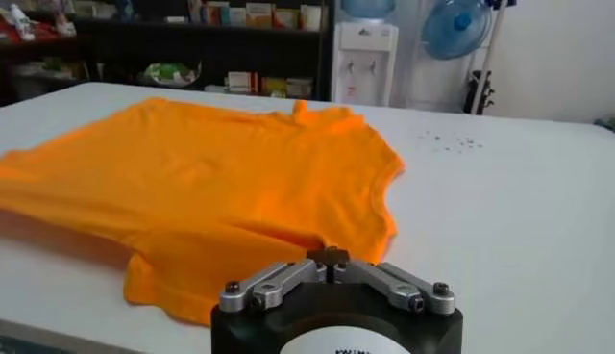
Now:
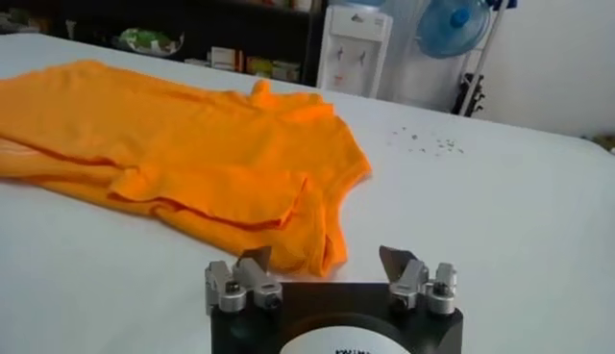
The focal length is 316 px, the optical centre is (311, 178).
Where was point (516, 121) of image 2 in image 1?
[529, 112]
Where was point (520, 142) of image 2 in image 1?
[533, 133]
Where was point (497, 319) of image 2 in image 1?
[526, 273]
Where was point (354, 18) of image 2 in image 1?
[361, 32]
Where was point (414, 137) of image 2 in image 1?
[437, 138]
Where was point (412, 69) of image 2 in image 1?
[421, 73]
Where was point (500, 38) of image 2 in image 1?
[503, 34]
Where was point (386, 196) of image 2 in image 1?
[423, 190]
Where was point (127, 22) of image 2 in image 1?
[148, 57]
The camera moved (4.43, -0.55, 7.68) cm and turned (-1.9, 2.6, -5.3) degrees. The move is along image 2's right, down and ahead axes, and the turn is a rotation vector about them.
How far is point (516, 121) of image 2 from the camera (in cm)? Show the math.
In image 1: (529, 112)
Lens distortion: small
Without the rotation = (529, 112) rotated by (1.9, -2.6, 5.3) degrees = (515, 123)
Shift in y = 123 - 121 = 2 px, too small to triangulate
Depth by eye ≈ 182.2 cm
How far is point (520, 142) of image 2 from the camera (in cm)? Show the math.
In image 1: (533, 133)
Lens distortion: small
Without the rotation = (533, 133) rotated by (1.9, -2.6, 5.3) degrees = (517, 143)
Shift in x = 517 - 520 = -3 px, too small to triangulate
Depth by eye ≈ 52.1 cm
